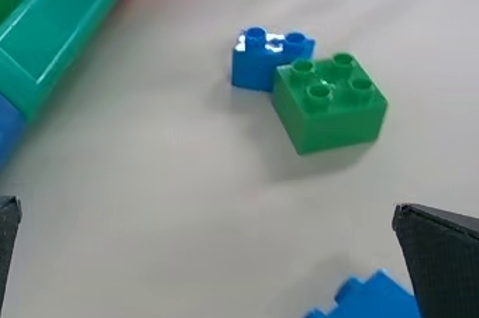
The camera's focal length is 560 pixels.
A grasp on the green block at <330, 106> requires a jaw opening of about 3.9 cm.
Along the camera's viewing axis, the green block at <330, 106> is 20.2 cm out.
